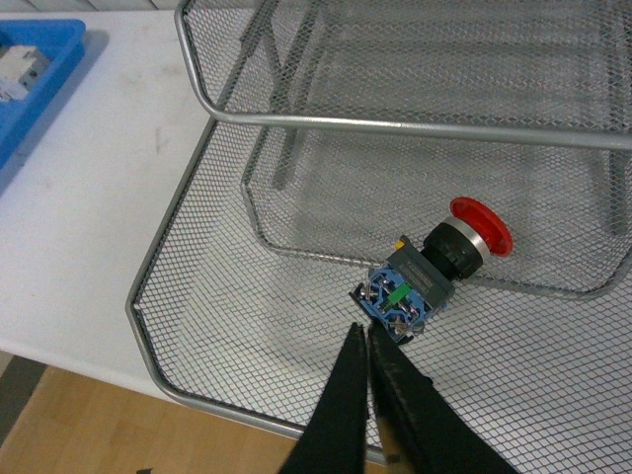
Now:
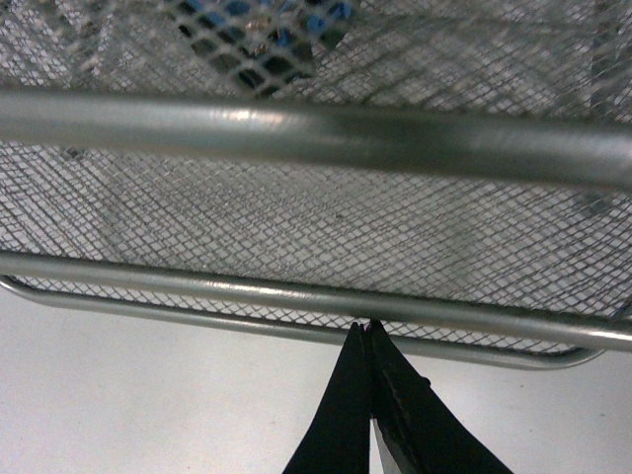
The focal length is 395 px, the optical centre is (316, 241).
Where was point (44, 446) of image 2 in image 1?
[250, 355]
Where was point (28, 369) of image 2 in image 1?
[241, 309]
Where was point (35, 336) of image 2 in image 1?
[246, 289]
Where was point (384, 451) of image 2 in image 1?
on the gripper
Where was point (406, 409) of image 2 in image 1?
on the gripper
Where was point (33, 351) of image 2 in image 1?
[244, 298]
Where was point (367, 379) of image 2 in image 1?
on the gripper
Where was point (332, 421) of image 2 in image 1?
on the gripper
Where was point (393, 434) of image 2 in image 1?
on the gripper
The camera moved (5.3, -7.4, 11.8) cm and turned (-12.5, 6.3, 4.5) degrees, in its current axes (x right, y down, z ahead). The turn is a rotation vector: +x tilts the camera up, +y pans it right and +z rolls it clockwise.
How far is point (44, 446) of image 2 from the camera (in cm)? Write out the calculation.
Same point in image 1: (250, 355)
Lens distortion: small
Corrected for the turn = (250, 355) rotated by (12.5, -6.3, -4.5) degrees = (214, 274)
Parallax in y = 274 - 446 = -172 px
Pixels from centre = 274 - 241 = 33 px
Depth = (focal length × move down - pixels from centre × move ahead) / parallax = (395 × (-7.4) - 33 × 11.8) / (-172) = (-2923 - 389.4) / (-172) = -3312.4 / (-172) = 19.3 cm
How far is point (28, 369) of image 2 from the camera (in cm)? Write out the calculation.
Same point in image 1: (241, 309)
Lens distortion: small
Corrected for the turn = (241, 309) rotated by (12.5, -6.3, -4.5) degrees = (199, 230)
Parallax in x = 199 - 28 = 171 px
Pixels from centre = 199 - 316 = -117 px
Depth = (focal length × move right - pixels from centre × move ahead) / parallax = (395 × 5.3 - (-117) × 11.8) / 171 = (2093.5 - (-1380.6)) / 171 = 3474.1 / 171 = 20.3 cm
